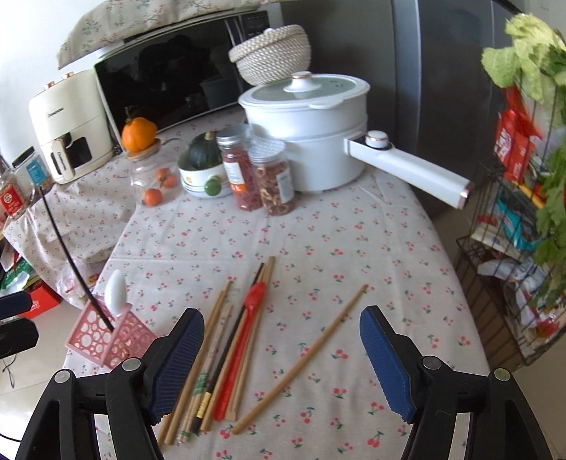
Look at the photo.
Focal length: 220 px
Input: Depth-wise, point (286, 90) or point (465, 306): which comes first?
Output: point (465, 306)
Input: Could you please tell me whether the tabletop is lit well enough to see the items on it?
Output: Yes, the tabletop is brightly and fairly evenly lit, so the items on it are easy to see.
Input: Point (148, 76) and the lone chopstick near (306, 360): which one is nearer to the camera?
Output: the lone chopstick near (306, 360)
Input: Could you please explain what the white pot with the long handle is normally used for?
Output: A pot like that is normally used for cooking food.
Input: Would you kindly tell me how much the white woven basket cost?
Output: I'm sorry, but the photo can't show what the basket cost.
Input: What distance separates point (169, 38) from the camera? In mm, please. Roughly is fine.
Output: 423 mm
